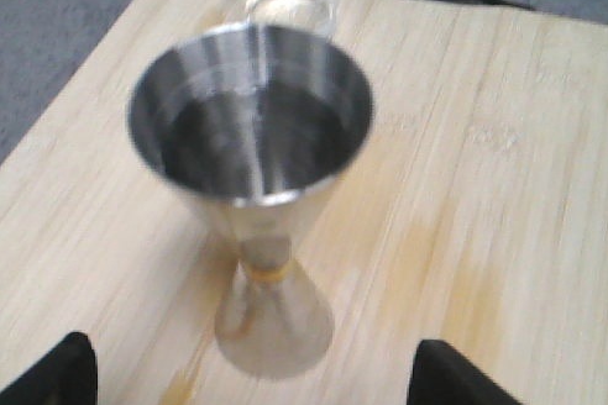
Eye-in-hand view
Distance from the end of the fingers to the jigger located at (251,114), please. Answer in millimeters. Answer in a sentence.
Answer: The straight-line distance between the gripper tips and the jigger located at (251,114) is 61 mm.
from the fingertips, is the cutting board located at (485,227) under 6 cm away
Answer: no
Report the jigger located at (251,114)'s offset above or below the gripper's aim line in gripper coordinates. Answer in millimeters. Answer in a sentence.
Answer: The gripper's vertical error to the jigger located at (251,114), expressed in its own frame, is 42 mm up.
